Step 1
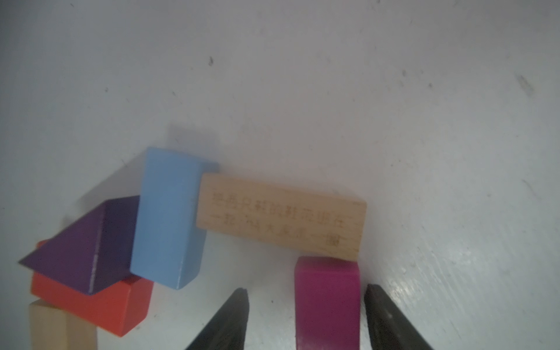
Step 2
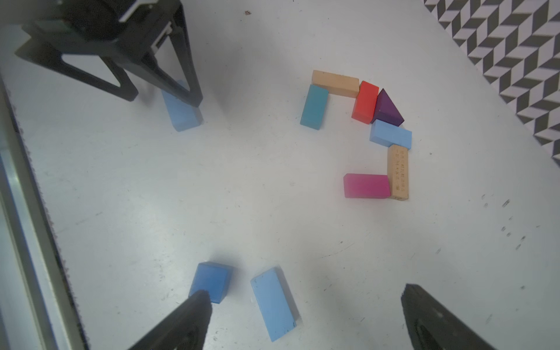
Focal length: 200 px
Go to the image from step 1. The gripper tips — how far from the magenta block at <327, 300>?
My estimate: 2.2 cm.

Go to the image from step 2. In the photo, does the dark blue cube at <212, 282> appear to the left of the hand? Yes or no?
yes

